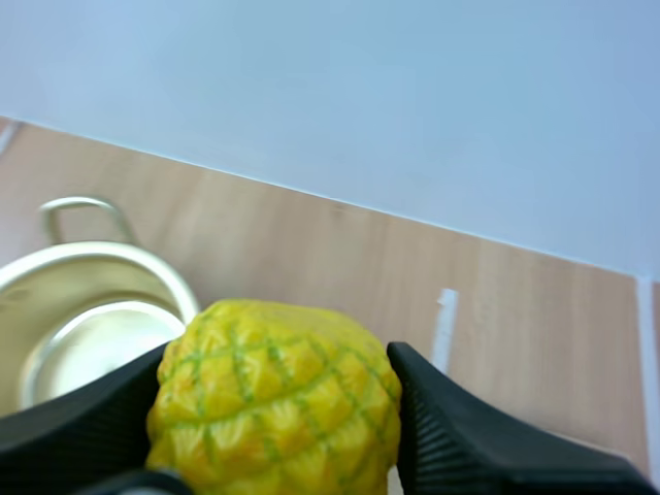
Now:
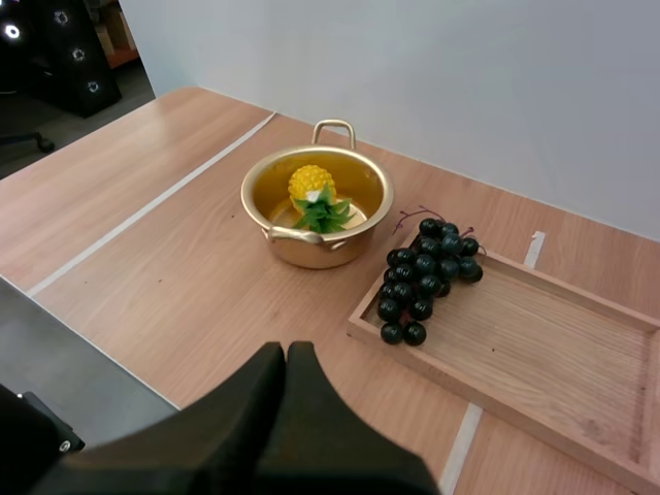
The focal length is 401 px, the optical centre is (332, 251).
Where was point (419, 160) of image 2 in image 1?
[263, 179]
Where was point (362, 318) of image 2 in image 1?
out of view
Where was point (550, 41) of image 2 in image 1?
[431, 16]
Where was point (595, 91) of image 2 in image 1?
[519, 100]
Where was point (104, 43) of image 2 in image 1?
out of view
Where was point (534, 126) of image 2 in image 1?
[423, 144]
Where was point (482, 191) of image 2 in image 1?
[361, 224]
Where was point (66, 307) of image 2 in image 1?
out of view
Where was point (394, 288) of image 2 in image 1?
out of view
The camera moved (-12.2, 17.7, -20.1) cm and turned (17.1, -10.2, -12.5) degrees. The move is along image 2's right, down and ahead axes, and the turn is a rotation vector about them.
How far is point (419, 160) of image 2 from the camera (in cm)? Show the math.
Same point in image 1: (263, 179)
Lens distortion: small
With the camera's turn undone = (263, 179) rotated by (-17.1, 10.2, 12.5) degrees = (339, 294)
Disparity in y = 294 - 160 = 134 px
Pixels from centre = 294 - 251 = 43 px
Depth = (focal length * move down - pixels from centre * move ahead) / disparity = (401 * 17.7 - 43 * (-20.1)) / 134 = (7097.7 - (-864.3)) / 134 = 7962 / 134 = 59.4 cm
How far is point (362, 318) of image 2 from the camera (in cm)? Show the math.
Same point in image 1: out of view, so can't triangulate
Estimated depth ~ 38.7 cm
